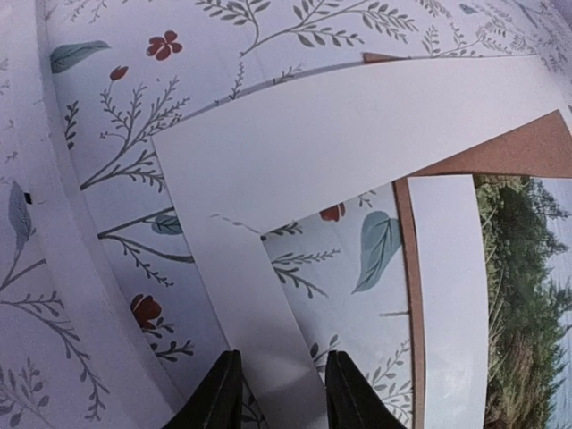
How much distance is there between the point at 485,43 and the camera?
16.0cm

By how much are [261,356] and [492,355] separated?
0.11 m

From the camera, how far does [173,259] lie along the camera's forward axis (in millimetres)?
99

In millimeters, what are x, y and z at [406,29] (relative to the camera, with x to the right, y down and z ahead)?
(70, -103, 143)

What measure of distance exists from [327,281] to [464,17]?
206 mm

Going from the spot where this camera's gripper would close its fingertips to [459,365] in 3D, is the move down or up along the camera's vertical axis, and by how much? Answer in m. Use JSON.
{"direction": "down", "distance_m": 0.017}

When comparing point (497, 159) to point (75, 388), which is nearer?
point (75, 388)

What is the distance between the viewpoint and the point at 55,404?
0.08 metres

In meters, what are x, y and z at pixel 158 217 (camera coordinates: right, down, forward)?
(-0.044, 0.003, 0.101)

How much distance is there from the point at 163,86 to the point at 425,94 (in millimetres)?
122

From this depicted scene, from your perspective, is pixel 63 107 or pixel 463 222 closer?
pixel 63 107

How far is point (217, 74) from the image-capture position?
0.12 meters

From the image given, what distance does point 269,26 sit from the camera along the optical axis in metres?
0.13

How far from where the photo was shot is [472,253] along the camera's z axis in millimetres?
119

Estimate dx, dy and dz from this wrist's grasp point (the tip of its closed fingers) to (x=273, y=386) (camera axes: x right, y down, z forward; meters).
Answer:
(-0.004, 0.011, 0.003)

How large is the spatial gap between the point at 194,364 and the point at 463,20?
0.25 meters

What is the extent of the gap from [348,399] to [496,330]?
100mm

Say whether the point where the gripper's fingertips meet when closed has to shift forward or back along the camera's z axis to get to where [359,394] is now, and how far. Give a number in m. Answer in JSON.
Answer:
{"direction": "back", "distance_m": 0.029}

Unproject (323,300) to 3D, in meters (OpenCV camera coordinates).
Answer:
(0.014, 0.033, 0.106)

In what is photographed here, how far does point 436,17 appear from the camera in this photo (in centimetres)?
15.3

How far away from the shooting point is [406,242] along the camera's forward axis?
0.376ft

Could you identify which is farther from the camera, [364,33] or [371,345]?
[364,33]

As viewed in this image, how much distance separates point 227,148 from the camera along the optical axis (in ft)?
0.36

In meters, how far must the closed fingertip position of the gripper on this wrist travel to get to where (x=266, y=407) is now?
0.02

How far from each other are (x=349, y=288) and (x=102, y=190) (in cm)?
9.9
